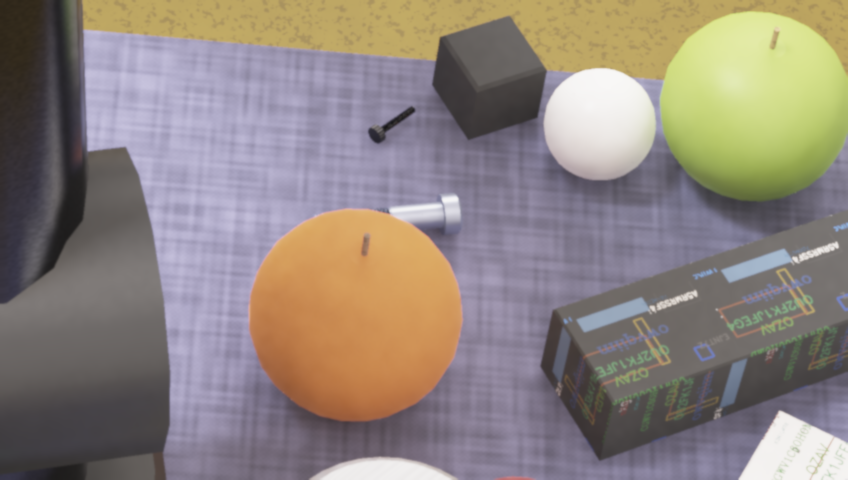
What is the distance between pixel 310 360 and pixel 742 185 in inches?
7.75

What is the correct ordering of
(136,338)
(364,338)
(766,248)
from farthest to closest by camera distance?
(766,248) → (364,338) → (136,338)

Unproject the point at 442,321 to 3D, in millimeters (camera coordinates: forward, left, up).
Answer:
(1149, -6, -28)

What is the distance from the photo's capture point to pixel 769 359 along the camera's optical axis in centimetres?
118.6

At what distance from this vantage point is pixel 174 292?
3.978 ft

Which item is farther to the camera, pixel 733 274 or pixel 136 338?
pixel 733 274

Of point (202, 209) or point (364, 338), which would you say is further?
point (202, 209)

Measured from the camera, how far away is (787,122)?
4.010ft

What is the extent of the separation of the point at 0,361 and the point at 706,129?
33.5cm

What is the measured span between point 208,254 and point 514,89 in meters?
0.136

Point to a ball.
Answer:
[599,124]

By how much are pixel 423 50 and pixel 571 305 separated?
3.143 feet

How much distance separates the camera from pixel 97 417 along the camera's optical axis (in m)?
1.021

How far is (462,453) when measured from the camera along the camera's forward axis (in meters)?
1.180

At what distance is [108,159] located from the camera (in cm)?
103.9

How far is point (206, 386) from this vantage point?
118.7 cm

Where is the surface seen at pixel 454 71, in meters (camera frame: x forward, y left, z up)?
(1.264, -0.012, 0.065)

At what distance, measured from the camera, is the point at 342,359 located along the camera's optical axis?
3.727 feet
